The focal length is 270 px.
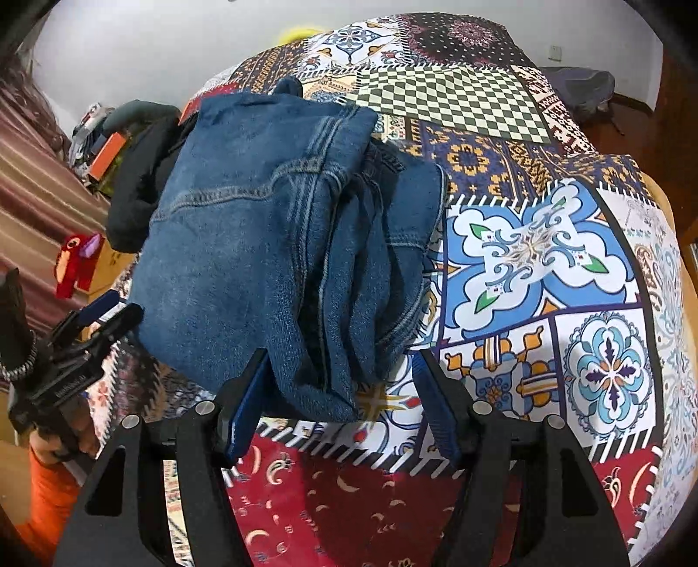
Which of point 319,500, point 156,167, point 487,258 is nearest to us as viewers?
point 319,500

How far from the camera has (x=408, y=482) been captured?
93 millimetres

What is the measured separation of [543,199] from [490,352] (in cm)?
15.0

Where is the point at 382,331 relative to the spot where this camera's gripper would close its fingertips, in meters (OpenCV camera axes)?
(0.022, -0.013, 0.018)

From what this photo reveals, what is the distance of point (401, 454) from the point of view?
105mm

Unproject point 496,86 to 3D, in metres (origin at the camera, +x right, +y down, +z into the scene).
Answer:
(0.223, -0.292, 0.255)

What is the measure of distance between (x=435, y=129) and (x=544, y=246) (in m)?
0.182

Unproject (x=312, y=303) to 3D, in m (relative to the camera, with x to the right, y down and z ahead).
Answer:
(-0.014, 0.007, 0.130)

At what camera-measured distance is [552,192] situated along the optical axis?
0.508 feet

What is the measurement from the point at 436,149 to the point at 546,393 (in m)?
0.219

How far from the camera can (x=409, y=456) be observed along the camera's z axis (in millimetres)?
103

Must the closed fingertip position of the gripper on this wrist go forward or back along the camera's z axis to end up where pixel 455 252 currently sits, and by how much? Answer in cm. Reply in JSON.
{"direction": "forward", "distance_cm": 4.8}

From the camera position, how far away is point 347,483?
0.105 m

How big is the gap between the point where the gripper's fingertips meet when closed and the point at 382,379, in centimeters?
2.9

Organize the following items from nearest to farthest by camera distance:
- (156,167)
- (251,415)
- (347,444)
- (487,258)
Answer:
(251,415) → (347,444) → (487,258) → (156,167)

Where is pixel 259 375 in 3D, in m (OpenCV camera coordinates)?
(-0.031, 0.033, 0.096)

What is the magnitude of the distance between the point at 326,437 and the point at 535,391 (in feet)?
0.359

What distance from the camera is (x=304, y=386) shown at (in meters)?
0.111

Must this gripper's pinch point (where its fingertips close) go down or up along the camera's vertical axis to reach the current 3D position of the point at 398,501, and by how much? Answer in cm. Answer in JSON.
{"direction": "down", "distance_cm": 5.6}

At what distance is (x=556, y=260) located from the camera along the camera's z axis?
10.9 cm

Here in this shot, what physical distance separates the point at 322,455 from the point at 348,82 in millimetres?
457

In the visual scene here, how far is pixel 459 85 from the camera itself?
0.884 ft

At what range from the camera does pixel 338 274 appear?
5.27 inches

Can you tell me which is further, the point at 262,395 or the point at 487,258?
the point at 487,258

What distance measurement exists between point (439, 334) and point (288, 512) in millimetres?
131

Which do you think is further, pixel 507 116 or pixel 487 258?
pixel 507 116

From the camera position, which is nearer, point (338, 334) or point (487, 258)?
point (338, 334)
